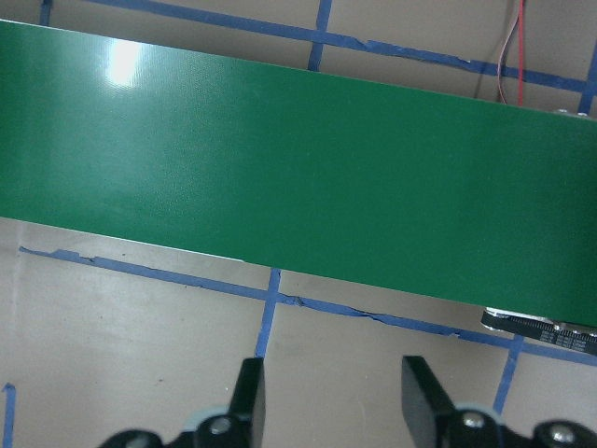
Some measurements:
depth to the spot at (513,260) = 32.9 centimetres.
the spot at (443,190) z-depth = 32.4 centimetres.
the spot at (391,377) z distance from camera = 42.6 centimetres.
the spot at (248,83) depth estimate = 31.9 centimetres.
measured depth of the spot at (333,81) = 31.5 centimetres.
